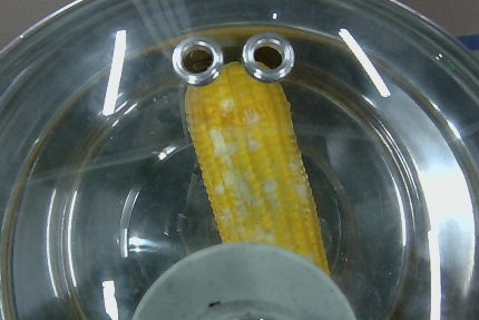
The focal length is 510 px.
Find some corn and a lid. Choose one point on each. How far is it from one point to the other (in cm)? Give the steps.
Corn: pixel (241, 127), depth ≈ 22.6 cm
Lid: pixel (466, 285), depth ≈ 21.2 cm
Difference in the image plane ≈ 11.4 cm
Depth difference = 22.6 - 21.2 = 1.4 cm
Distance = √(difference in the image plane² + depth difference²) = √(11.4² + 1.4²) = 11.5 cm
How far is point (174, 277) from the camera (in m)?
0.147
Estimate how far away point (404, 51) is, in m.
0.193
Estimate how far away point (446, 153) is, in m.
0.210
